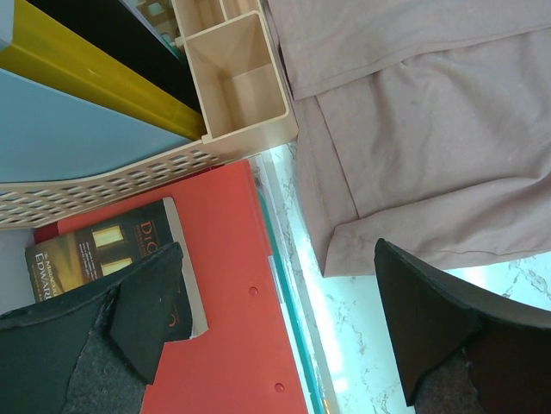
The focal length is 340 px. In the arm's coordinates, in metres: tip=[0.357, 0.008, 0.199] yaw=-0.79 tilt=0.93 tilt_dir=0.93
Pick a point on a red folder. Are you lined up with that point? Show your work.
Red folder: pixel (238, 368)
Going straight down, the gripper lands at: (316, 234)
Gap right in the image ≈ -0.067 m
Gap up in the image ≈ -0.121 m
Image right, in the arm's axes = (cos(yaw), sin(yaw)) = (cos(-0.79), sin(-0.79)) = (0.704, -0.710)
Image up, in the arm's axes = (-sin(yaw), cos(yaw)) = (0.710, 0.704)
Move = gap right * image right + gap up * image up = -0.067 * (0.704, -0.710) + (-0.121) * (0.710, 0.704) = (-0.133, -0.038) m
Goal = tip + move = (0.357, 0.008) + (-0.133, -0.038) = (0.224, -0.030) m
Distance to move = sqrt((-0.133)^2 + (-0.038)^2) = 0.138 m
Lined up (within 0.02 m)? 0.138 >= 0.02, so no
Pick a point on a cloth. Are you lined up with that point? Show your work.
Cloth: pixel (425, 150)
Going straight down, the gripper lands at: (316, 234)
Gap right in the image ≈ 0.102 m
Gap up in the image ≈ 0.078 m
Image right, in the arm's axes = (cos(yaw), sin(yaw)) = (cos(-0.79), sin(-0.79)) = (0.704, -0.710)
Image up, in the arm's axes = (-sin(yaw), cos(yaw)) = (0.710, 0.704)
Move = gap right * image right + gap up * image up = 0.102 * (0.704, -0.710) + 0.078 * (0.710, 0.704) = (0.127, -0.018) m
Goal = tip + move = (0.357, 0.008) + (0.127, -0.018) = (0.484, -0.010) m
Distance to move = sqrt(0.127^2 + (-0.018)^2) = 0.128 m
Lined up (within 0.02 m)? 0.128 >= 0.02, so no
